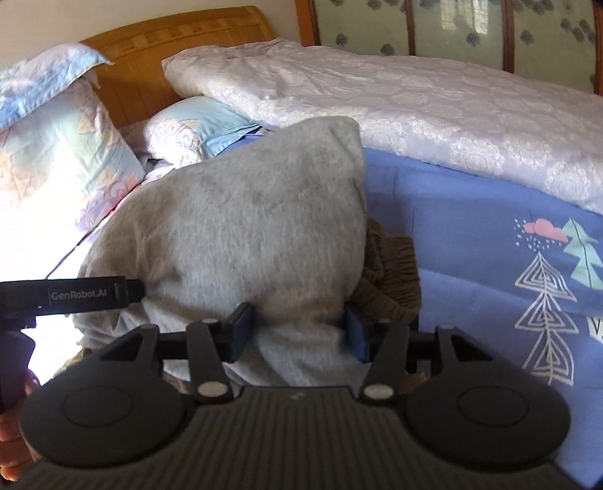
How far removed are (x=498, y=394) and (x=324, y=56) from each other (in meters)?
1.359

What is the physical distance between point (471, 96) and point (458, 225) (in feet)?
1.701

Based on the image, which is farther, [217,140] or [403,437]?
[217,140]

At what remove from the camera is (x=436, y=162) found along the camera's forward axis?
0.493m

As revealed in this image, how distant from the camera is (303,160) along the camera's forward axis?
192 mm

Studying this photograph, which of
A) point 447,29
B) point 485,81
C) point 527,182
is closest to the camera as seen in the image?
point 527,182

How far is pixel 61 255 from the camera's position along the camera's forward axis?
42.7cm

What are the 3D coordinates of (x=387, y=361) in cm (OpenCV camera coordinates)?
(2.5, 3.2, 6.8)

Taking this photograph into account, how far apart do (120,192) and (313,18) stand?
1.852 metres

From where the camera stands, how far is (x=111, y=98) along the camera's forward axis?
0.699 m

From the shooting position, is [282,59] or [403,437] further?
[282,59]

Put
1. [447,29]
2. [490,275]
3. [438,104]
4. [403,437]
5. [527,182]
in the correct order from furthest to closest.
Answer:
[447,29] > [438,104] > [527,182] > [490,275] > [403,437]

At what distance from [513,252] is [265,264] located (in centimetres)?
35.0

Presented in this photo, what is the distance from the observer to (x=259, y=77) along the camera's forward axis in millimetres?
797

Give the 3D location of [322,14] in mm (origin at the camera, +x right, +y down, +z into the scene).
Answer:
(195, -1603, 1495)

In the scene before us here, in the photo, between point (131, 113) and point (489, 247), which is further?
point (131, 113)

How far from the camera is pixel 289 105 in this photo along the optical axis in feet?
2.193

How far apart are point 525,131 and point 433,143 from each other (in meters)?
0.225

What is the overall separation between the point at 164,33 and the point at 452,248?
120.9 cm

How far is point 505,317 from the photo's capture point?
24.1cm

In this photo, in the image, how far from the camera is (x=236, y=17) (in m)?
1.071

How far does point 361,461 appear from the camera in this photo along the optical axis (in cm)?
3.7

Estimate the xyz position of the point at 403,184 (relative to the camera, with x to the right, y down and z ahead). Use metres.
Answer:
(0.186, -0.101, 0.449)
